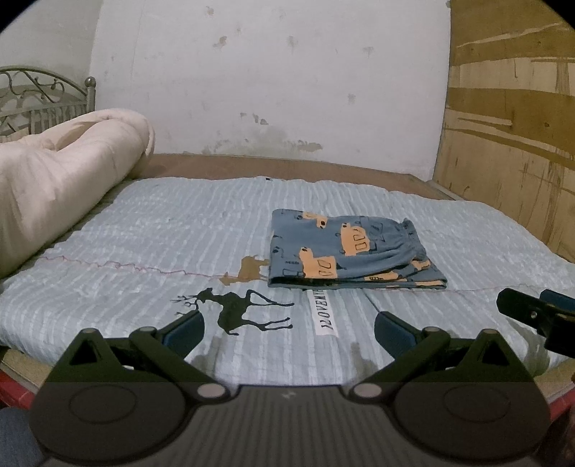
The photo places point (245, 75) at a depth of one hundred twenty-four centimetres.
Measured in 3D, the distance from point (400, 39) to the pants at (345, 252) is one hundred fifty-six centimetres.
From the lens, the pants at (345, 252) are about thirty-four centimetres away.
